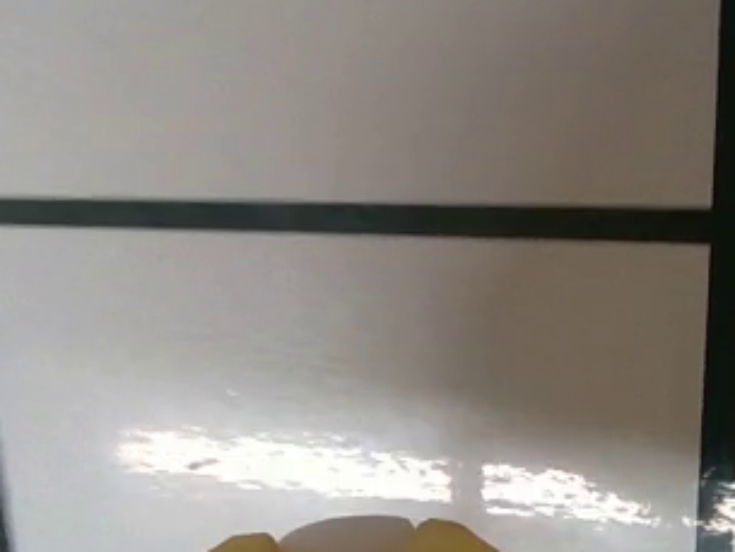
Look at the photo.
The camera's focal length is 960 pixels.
(1) Roughly how far is the spot at pixel (68,259) from the spot at pixel (466,406) in the actual scene?
Solution: 5.6 cm
(2) Can you tell how far the spot at pixel (13,297) is from the camera?
Solution: 13.0 cm
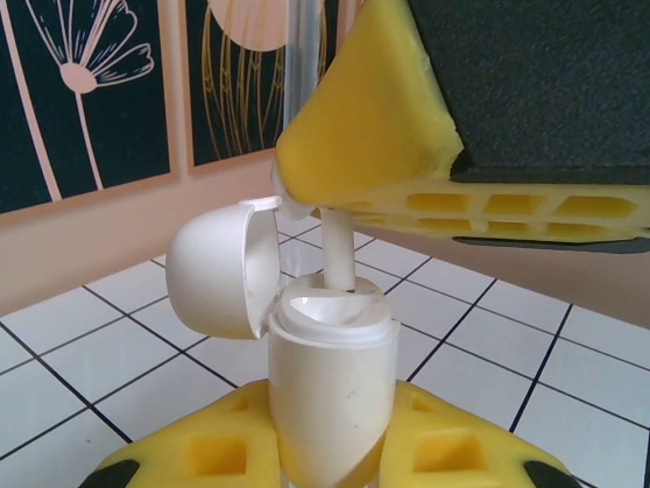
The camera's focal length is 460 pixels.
(3) Roughly how far is the spot at pixel (115,248) from the white earbud at (338,254) in the actual scene?
Solution: 60.3 cm
(4) Can you tell how far the white charging case at (330,393) is from the camera?
Solution: 6.7 cm
